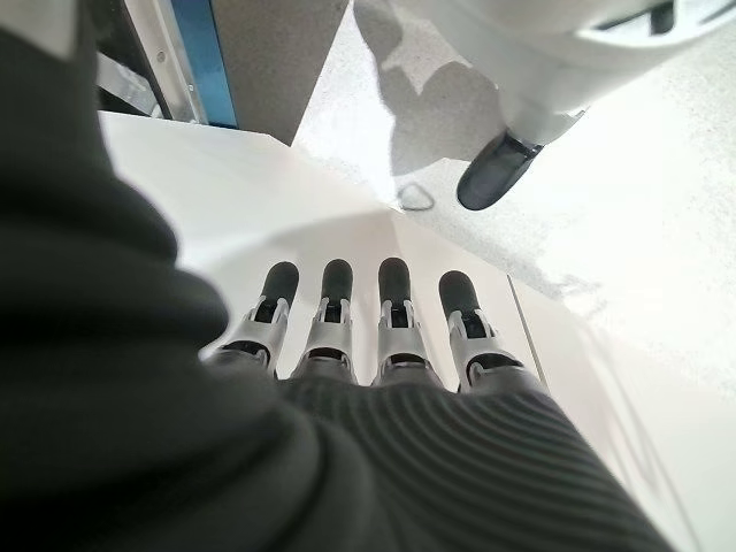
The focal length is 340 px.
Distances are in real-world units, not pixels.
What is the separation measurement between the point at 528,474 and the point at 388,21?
0.571m

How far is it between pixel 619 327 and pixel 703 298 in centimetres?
10.3

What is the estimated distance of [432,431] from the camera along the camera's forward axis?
0.204ft

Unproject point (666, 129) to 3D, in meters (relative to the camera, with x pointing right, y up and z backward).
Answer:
(0.406, 0.184, -0.418)

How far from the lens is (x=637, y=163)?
0.438 m

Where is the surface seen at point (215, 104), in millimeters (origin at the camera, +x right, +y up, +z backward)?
(-141, 199, -394)

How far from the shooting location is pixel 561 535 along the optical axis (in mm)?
48

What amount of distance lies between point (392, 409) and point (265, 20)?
25.00 inches

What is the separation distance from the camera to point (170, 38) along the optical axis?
31.3 centimetres

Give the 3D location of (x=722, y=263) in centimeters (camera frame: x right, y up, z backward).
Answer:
(50.0, 1.8, -43.5)

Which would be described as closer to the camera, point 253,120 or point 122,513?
point 122,513

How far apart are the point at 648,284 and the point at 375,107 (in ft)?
1.497

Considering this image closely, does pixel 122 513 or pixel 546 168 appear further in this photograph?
pixel 546 168

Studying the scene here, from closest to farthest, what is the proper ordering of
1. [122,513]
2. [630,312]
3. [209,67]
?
[122,513]
[209,67]
[630,312]

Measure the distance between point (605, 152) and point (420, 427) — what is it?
54.1cm

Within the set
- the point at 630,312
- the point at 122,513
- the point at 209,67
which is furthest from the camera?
the point at 630,312

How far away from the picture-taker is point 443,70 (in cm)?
47.1

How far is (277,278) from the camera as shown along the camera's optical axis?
0.130 m

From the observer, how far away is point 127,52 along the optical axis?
0.319 metres

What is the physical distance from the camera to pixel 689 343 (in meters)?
0.470

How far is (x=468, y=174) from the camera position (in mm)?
486

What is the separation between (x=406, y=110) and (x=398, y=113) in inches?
0.47

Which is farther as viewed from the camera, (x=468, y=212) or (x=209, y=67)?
(x=468, y=212)
